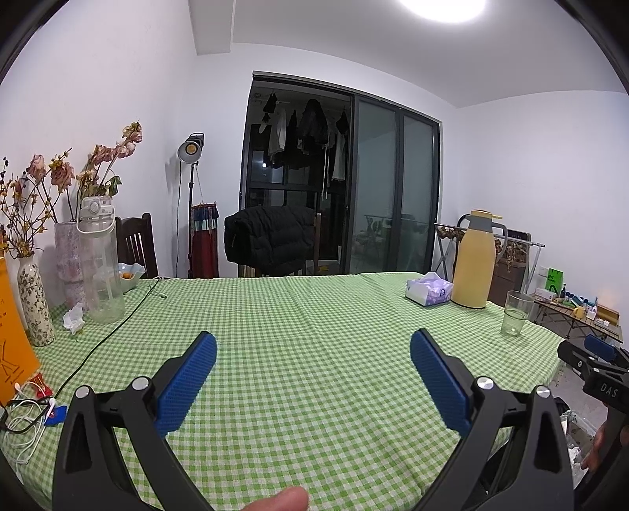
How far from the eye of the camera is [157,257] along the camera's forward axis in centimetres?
143.7

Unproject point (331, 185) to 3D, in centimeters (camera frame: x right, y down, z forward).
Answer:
(29.0, -118.9, 344.2)

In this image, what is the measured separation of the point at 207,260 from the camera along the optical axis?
1.721 meters

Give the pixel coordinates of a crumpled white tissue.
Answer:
(74, 317)

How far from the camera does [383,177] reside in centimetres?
242.8

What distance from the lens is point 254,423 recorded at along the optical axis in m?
0.247

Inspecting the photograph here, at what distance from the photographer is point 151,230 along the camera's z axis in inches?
39.50

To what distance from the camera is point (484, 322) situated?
1.757 ft

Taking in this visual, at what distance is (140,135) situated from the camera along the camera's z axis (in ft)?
1.694

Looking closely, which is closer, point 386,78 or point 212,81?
point 212,81

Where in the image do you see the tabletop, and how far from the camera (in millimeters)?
[315,315], 582 millimeters

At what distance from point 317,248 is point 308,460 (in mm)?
1260

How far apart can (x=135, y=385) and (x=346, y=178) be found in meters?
2.520

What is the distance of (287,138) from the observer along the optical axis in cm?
301.3

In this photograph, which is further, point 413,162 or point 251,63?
point 413,162

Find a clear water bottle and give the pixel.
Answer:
(100, 263)

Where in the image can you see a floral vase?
(34,303)

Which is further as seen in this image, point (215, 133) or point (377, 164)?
point (377, 164)

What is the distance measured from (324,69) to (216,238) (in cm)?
198.2

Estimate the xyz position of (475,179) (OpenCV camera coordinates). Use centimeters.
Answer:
(208.0, -111.1, 242.9)

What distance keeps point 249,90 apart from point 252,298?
2014mm
